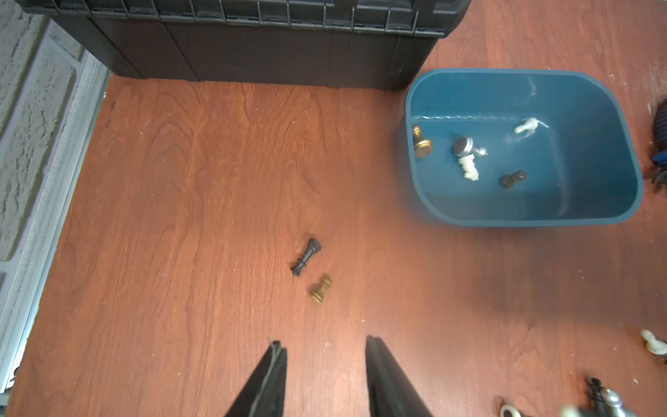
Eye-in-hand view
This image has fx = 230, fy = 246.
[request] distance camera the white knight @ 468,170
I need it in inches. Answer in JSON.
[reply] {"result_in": 11.7}
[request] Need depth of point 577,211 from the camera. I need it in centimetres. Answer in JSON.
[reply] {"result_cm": 28.4}
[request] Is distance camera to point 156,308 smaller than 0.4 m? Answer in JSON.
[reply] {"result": true}
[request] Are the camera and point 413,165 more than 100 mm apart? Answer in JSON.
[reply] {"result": true}
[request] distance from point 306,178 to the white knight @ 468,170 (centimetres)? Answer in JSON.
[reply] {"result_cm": 20.7}
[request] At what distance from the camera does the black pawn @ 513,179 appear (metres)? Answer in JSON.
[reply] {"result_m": 0.290}
